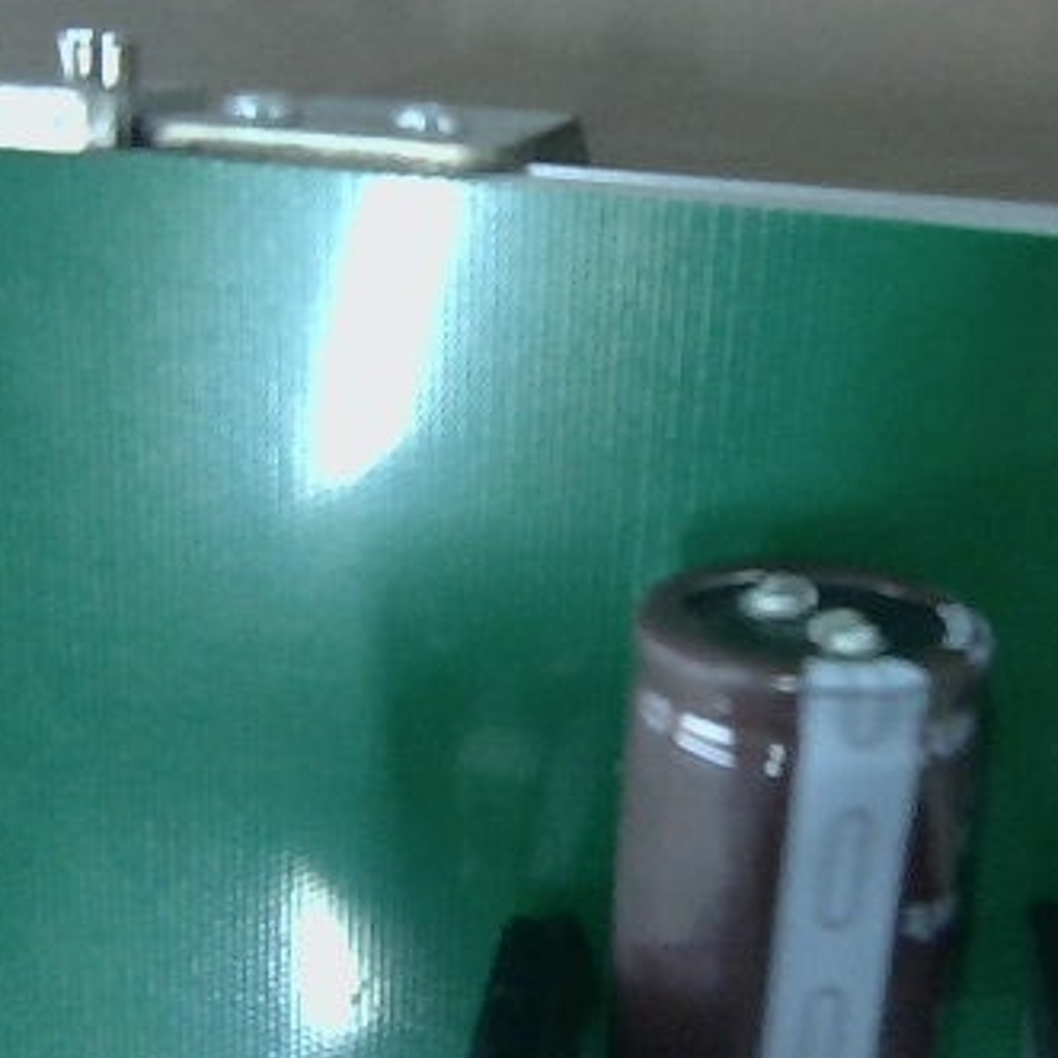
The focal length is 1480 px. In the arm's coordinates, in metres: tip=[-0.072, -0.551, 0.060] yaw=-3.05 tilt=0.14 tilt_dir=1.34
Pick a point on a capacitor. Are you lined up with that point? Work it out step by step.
Capacitor: at (807, 701)
Going straight down, the gripper lands at: (791, 999)
Offset right in the picture ≈ 0.000 m
Offset up in the picture ≈ 0.049 m
Picture right, in the arm's axes = (cos(yaw), sin(yaw)) = (cos(-3.05), sin(-3.05)) = (-0.996, -0.091)
Picture up, in the arm's axes = (-sin(yaw), cos(yaw)) = (0.091, -0.996)
Move = offset right · picture right + offset up · picture up = 0.000 · (-0.996, -0.091) + 0.049 · (0.091, -0.996) = (0.004, -0.049) m
Goal = tip + move = (-0.072, -0.551) + (0.004, -0.049) = (-0.068, -0.600) m
Distance to move = √(0.004² + (-0.049)²) = 0.049 m
Lined up (within 0.02 m)? 0.049 ≥ 0.02, so no
